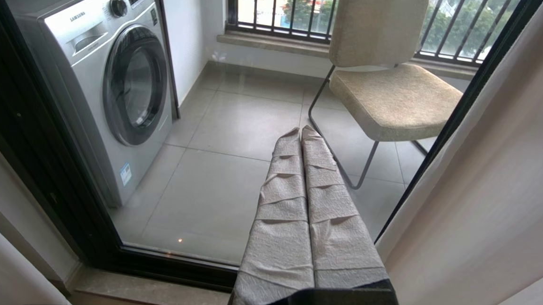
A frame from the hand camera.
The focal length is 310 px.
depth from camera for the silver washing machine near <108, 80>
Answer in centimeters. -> That's 99.8 centimeters.
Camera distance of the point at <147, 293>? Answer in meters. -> The depth is 1.060 meters.
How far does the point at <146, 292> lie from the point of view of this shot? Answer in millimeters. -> Roughly 1064 millimeters from the viewpoint.
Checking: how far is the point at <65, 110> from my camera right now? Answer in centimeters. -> 88.7 centimeters from the camera.
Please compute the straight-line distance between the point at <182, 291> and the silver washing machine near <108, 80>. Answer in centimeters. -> It's about 76.5 centimeters.
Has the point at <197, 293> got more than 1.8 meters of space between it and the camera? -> Nope.
